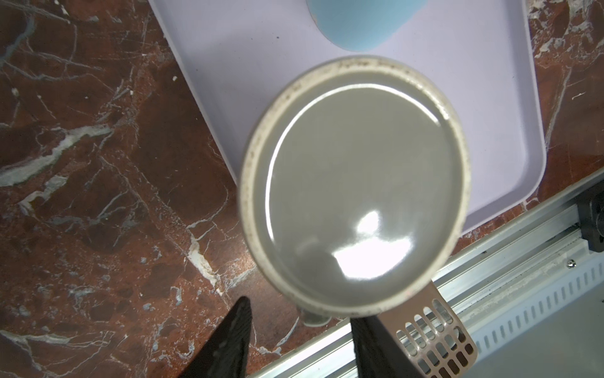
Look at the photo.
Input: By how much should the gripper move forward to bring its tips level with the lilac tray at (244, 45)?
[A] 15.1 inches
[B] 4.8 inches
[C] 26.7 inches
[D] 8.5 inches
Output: B
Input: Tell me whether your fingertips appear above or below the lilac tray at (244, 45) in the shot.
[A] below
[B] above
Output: A
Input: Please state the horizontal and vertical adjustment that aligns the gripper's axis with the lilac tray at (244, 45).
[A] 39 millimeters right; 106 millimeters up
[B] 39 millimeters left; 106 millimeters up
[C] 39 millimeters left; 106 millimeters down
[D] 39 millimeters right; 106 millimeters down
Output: B
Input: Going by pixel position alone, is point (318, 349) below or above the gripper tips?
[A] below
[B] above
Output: A
